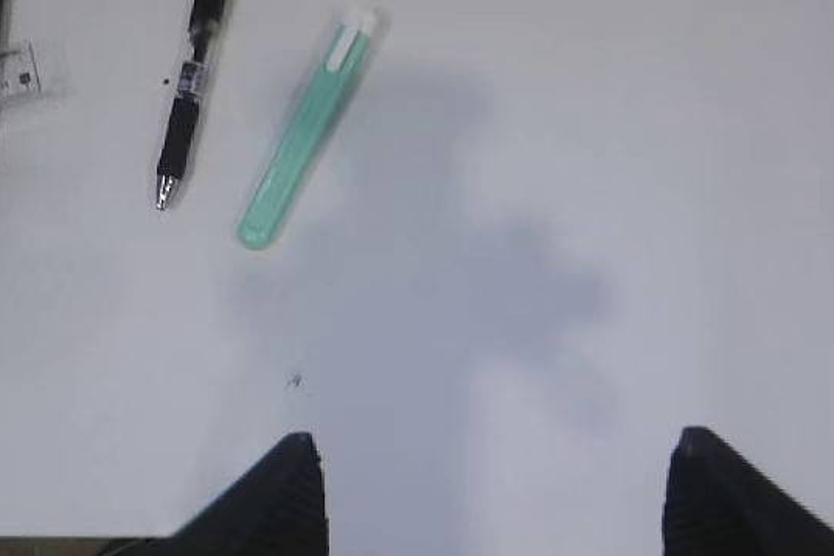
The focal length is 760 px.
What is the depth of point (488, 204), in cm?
35.8
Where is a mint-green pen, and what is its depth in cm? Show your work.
Location: (312, 120)
Edges: (248, 248), (367, 12)
Size in pixels = sqrt((367 - 248)^2 + (248 - 12)^2) = 264 px
True size ≈ 12.5 cm
Distance = focal length * true size / size in pixels = 760 * 12.5 / 264 = 36.0 cm
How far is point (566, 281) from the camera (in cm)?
35.2
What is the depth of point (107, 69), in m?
0.376
